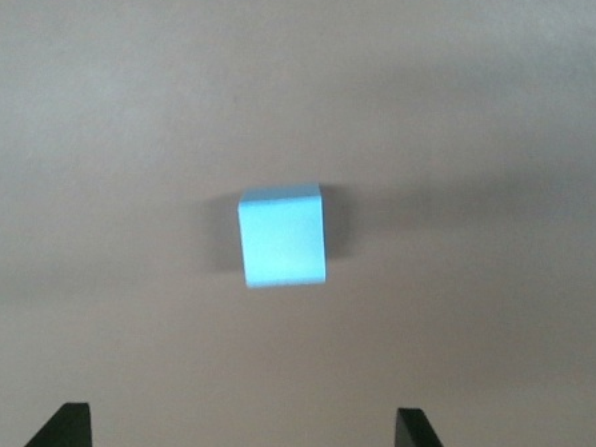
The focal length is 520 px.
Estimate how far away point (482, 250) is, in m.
0.422
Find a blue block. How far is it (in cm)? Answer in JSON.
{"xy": [282, 235], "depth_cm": 36.7}
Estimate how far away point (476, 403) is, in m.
0.463
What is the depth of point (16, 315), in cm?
44.8
